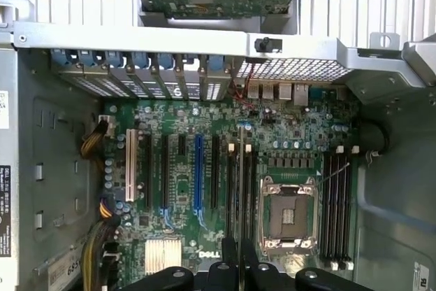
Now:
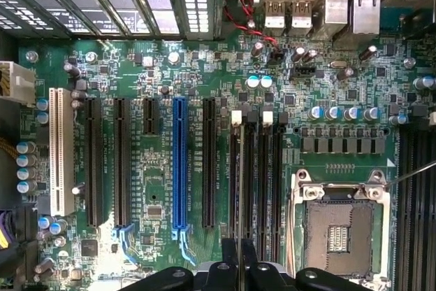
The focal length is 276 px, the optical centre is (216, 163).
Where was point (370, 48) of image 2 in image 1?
[306, 109]
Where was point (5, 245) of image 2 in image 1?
[108, 216]
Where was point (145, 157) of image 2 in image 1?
[178, 167]
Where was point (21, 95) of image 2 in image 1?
[109, 132]
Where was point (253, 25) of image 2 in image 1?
[241, 96]
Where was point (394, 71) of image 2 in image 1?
[321, 120]
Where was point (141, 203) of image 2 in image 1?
[175, 194]
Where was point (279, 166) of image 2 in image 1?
[254, 174]
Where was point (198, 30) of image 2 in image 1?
[210, 98]
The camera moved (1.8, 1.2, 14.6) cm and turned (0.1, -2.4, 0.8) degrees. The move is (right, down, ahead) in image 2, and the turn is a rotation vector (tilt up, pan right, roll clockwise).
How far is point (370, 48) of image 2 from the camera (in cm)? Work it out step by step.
Same point in image 1: (306, 109)
Lens distortion: small
Corrected for the turn = (306, 109) rotated by (-0.1, 2.4, -0.8) degrees = (318, 107)
Disparity in y = 107 − 48 = 59 px
Pixels from centre = 107 − 163 = -56 px
Depth = (focal length × move down − pixels from centre × move ahead) ÷ disparity = (276 × 1.2 − (-56) × 14.6) ÷ 59 = (331.2 − (-817.6)) ÷ 59 = 1148.8 ÷ 59 = 19.5 cm
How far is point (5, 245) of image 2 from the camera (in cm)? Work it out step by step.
Same point in image 1: (108, 216)
Lens distortion: small
Corrected for the turn = (108, 216) rotated by (-0.1, 2.4, -0.8) degrees = (122, 217)
Disparity in x = 122 − 5 = 117 px
Pixels from centre = 122 − 216 = -94 px
Depth = (focal length × move right − pixels from centre × move ahead) ÷ disparity = (276 × 1.8 − (-94) × 14.6) ÷ 117 = (496.8 − (-1372.4)) ÷ 117 = 1869.2 ÷ 117 = 16.0 cm
